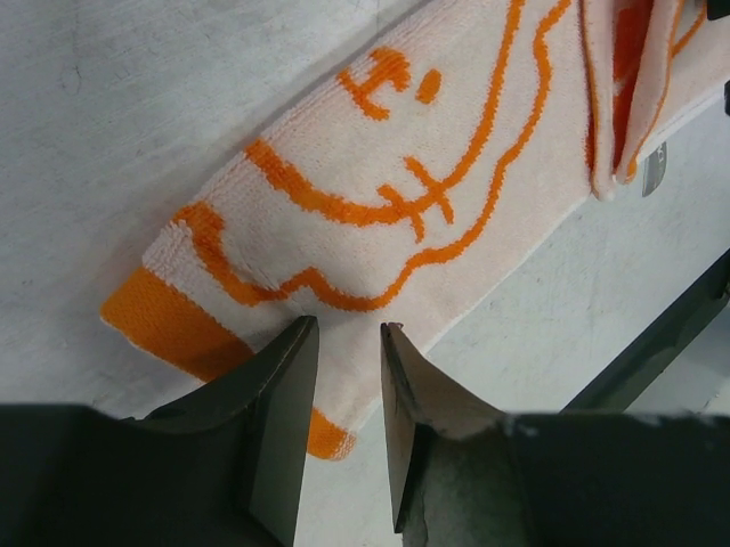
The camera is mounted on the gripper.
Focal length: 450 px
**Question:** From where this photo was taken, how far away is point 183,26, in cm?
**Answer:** About 9.9 cm

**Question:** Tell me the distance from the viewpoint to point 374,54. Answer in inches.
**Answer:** About 4.9 in

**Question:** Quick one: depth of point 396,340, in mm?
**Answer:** About 120 mm

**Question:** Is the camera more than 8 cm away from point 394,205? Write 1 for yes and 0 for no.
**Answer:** 1

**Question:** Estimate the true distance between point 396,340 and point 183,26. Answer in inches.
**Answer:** About 3.5 in

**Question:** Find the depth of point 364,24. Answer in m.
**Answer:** About 0.123 m

